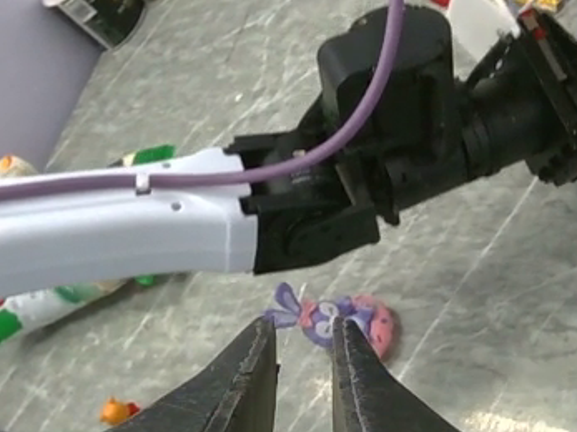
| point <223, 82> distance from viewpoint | 81.4 centimetres |
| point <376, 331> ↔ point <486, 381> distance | 9.2 centimetres |
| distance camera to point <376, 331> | 50.7 centimetres |
